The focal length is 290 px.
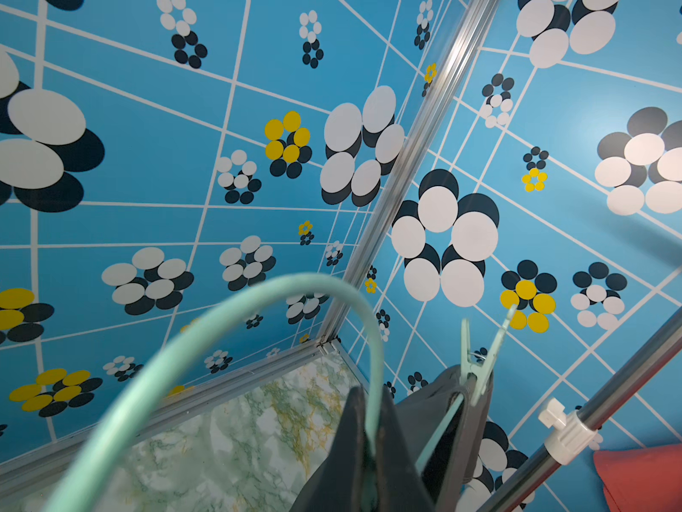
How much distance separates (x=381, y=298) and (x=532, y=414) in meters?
0.365

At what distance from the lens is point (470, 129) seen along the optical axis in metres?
0.527

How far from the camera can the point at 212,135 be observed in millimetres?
365

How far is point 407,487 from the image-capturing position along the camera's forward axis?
60 mm

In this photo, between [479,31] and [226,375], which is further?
[226,375]

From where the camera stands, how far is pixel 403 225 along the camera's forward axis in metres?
0.654

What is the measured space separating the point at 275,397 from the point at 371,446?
0.623 metres

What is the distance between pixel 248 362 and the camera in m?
0.715

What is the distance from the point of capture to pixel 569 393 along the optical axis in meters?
0.463

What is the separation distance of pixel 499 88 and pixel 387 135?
21.4cm

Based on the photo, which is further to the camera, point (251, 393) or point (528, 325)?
point (251, 393)

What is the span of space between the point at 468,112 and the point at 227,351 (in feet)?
2.215

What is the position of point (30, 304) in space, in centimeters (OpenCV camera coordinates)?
(-35.8, 5.1, 36.6)

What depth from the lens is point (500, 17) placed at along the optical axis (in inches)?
18.57

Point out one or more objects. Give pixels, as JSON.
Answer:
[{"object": "mint green hanger", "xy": [250, 301]}, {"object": "mint clothespin", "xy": [481, 373]}]

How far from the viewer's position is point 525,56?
0.452 meters

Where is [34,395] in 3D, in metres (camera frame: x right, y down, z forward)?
(-0.418, 0.178, 0.441)

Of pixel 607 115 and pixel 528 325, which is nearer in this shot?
pixel 607 115
